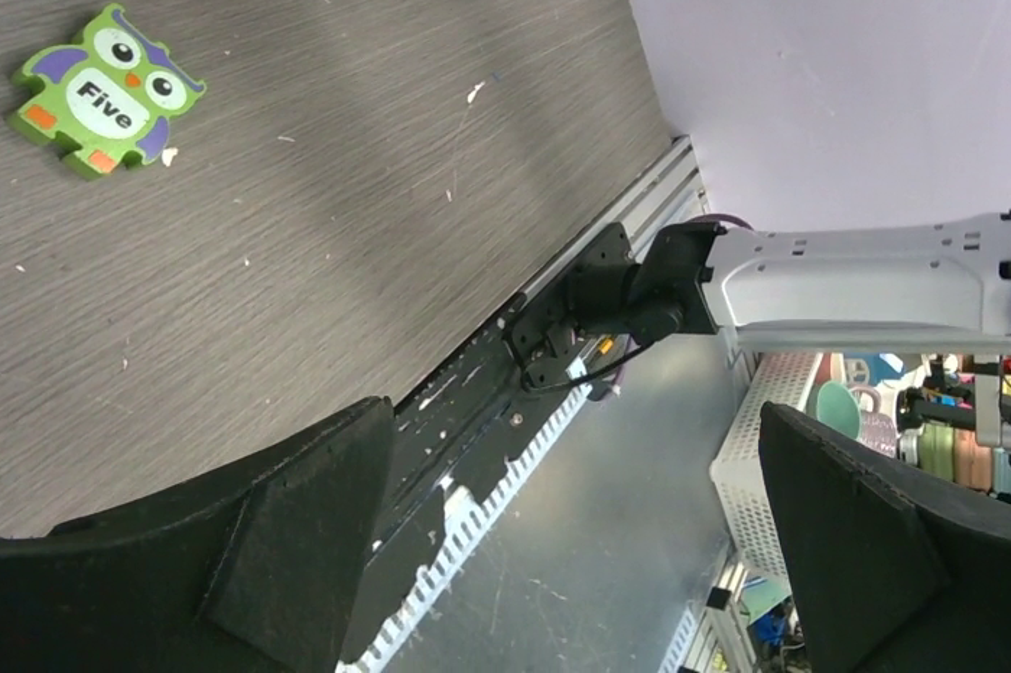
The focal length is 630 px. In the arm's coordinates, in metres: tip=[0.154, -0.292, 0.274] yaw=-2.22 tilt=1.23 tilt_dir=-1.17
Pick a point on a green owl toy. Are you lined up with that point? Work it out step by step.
Green owl toy: at (110, 88)
Where the gripper would land if lowered vertically: (142, 394)
Error right in the picture ≈ -0.029 m
Error up in the picture ≈ 0.136 m
Picture right, in the arm's axes = (cos(yaw), sin(yaw)) = (cos(-2.22), sin(-2.22)) = (-0.605, -0.797)
Picture up, in the arm's axes = (-sin(yaw), cos(yaw)) = (0.797, -0.605)
Move = error right × picture right + error up × picture up = -0.029 × (-0.605, -0.797) + 0.136 × (0.797, -0.605) = (0.126, -0.059) m
New position = tip + move = (0.154, -0.292) + (0.126, -0.059) = (0.280, -0.351) m
Distance to move = √(0.126² + (-0.059)²) = 0.139 m
Lined up (within 0.02 m)? 0.139 ≥ 0.02, so no
